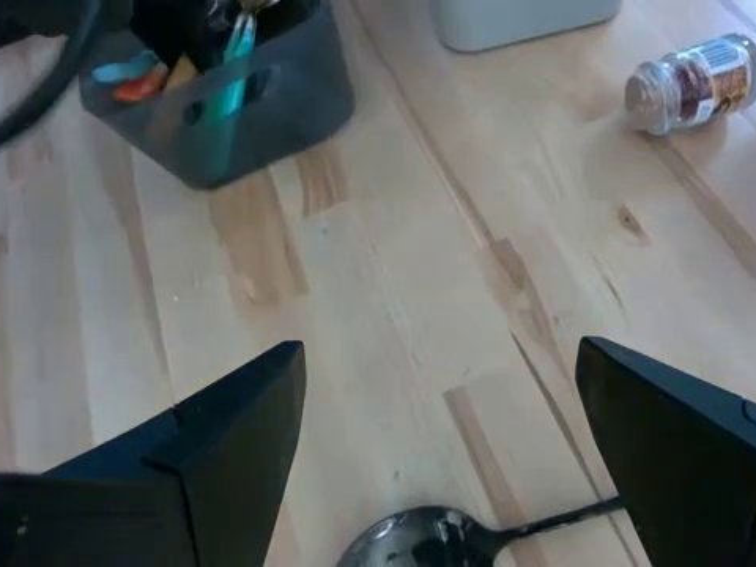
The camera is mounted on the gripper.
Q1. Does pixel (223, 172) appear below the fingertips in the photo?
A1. no

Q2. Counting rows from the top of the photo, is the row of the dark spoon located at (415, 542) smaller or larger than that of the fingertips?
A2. larger

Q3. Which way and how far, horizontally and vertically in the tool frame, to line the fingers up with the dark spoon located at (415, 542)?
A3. 0.6 centimeters left, then 11.6 centimeters down

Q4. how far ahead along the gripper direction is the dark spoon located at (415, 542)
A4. 6.0 centimeters

